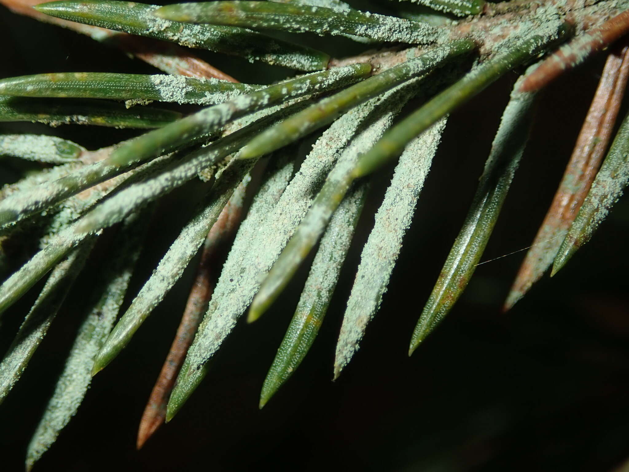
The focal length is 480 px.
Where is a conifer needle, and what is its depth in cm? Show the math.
Pixel: (478, 213)
Edge pixels: (409, 355), (531, 94)
Apparent size = √((531 - 409)² + (355 - 94)²) = 288 px
Actual size ≈ 1.4 cm
Distance from the camera = focal length · actual size / apparent size = 480 · 1.4 / 288 = 2.3 cm
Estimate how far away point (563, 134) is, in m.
0.03
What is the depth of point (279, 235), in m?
0.02
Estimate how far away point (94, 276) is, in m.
0.03
